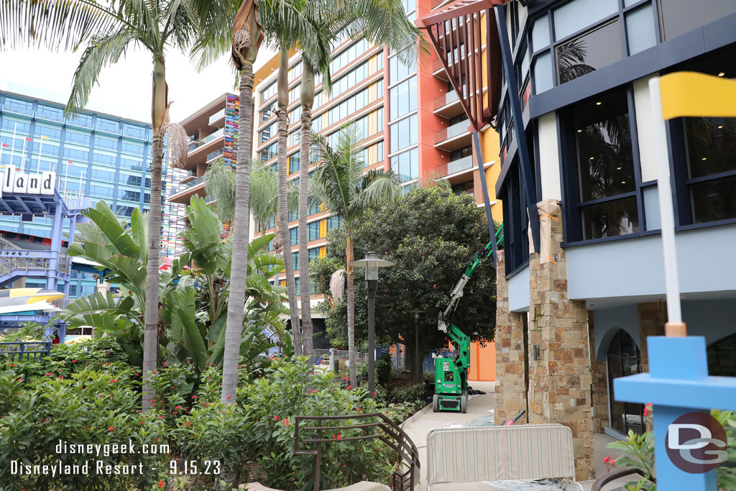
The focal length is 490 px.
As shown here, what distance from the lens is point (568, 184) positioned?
9.23m

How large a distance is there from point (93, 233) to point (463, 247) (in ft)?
45.8

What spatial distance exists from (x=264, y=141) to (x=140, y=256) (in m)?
42.5

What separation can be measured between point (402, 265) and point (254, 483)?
14548mm

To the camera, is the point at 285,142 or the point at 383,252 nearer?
the point at 285,142

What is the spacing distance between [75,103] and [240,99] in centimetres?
398

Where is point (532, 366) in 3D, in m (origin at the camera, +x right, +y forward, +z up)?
(3.23, 9.54, -2.38)

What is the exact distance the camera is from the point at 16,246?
1626 inches

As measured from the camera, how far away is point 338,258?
23.9 metres

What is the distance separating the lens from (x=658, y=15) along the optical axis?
802 centimetres

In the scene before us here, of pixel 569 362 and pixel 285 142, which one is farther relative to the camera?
pixel 285 142

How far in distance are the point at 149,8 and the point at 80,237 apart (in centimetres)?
943

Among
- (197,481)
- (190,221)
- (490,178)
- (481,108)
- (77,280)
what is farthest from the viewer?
(77,280)

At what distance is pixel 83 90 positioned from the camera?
1011 cm

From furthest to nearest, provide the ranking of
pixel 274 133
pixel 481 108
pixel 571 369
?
pixel 274 133
pixel 481 108
pixel 571 369

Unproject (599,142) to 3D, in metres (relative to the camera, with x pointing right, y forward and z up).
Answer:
(4.39, 9.21, 1.95)

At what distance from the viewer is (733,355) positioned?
9.20m

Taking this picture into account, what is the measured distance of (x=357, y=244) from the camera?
22.9m

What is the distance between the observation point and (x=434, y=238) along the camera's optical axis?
21188mm

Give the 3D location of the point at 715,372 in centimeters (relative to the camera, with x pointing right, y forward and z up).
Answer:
(685, 959, -250)

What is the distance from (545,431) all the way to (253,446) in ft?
14.9

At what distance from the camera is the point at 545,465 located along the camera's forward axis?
7.66 meters

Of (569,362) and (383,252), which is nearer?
(569,362)
